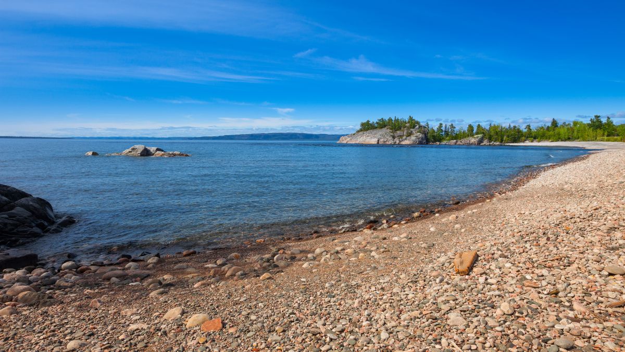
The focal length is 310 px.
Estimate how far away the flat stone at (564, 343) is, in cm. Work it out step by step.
Endpoints: (554, 340), (574, 347)
True size ≈ 32.1 cm
Apparent size = √((574 - 554)² + (347 - 340)²) = 21 px
Distance = focal length × true size / apparent size = 310 × 32.1 / 21 = 473.9 cm
